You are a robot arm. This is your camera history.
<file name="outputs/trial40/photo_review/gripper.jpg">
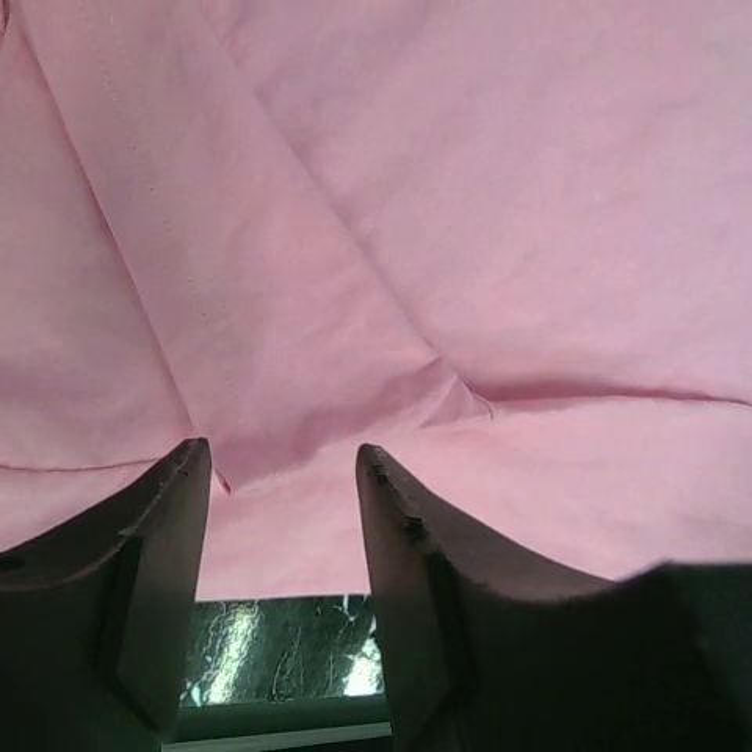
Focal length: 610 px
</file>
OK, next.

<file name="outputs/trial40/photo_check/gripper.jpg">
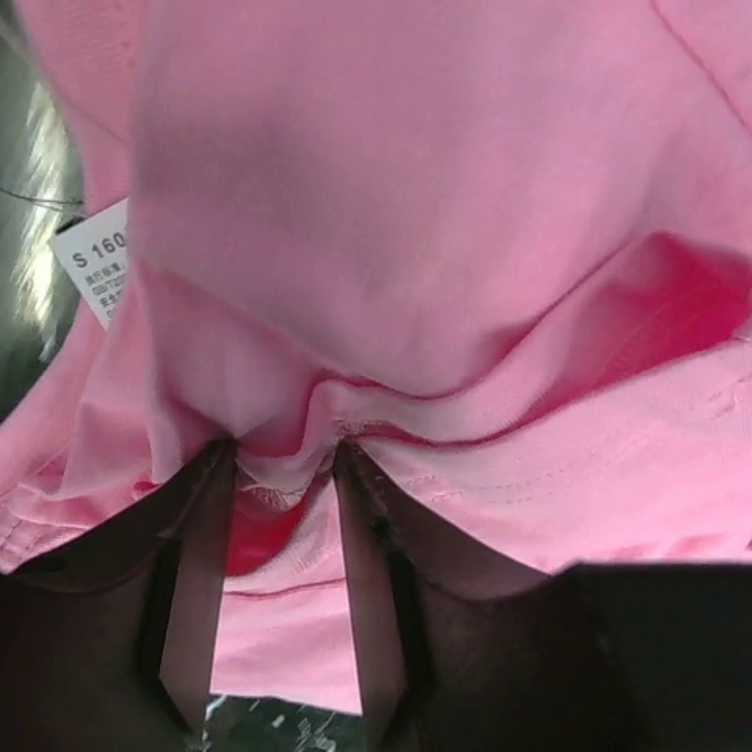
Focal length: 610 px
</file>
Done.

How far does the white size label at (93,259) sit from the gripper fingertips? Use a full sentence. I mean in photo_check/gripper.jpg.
The separation between the fingertips and the white size label at (93,259) measures 2.5 inches.

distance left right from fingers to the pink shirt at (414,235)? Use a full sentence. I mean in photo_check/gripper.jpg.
Compared with the fingertips, the pink shirt at (414,235) sits off to the side by 1.0 inches right.

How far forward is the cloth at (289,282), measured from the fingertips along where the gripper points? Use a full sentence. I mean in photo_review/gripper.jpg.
Ignoring sideways offset, the cloth at (289,282) is ahead of the fingertips along the approach axis by 2.8 inches.

